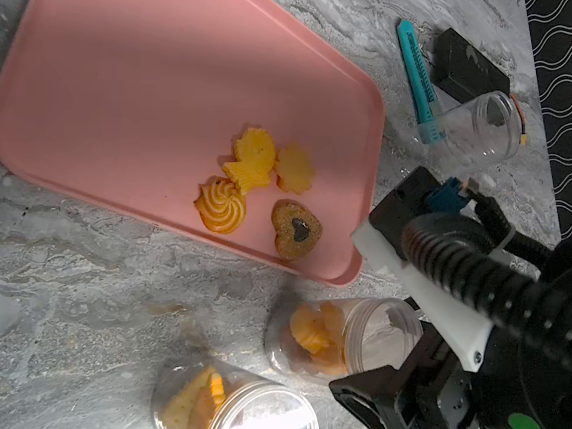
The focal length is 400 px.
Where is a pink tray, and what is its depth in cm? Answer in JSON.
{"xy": [158, 57], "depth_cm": 30.6}
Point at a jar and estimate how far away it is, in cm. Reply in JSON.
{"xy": [238, 426], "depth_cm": 19.9}
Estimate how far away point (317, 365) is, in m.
0.31
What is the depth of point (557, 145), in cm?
73.7
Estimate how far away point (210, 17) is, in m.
0.34
